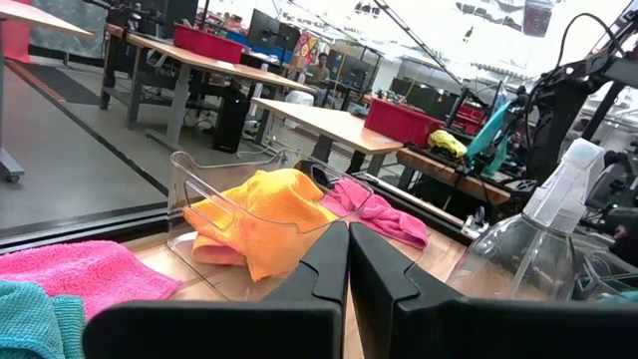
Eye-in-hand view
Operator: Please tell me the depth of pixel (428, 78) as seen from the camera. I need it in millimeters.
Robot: 4856 millimeters
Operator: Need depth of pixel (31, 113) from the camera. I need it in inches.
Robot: 107.2 inches
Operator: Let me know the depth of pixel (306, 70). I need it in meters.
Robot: 4.607 meters
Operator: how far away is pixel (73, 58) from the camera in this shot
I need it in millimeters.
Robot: 4315 millimeters
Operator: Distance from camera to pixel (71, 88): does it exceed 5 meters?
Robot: no
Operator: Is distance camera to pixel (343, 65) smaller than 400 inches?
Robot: yes
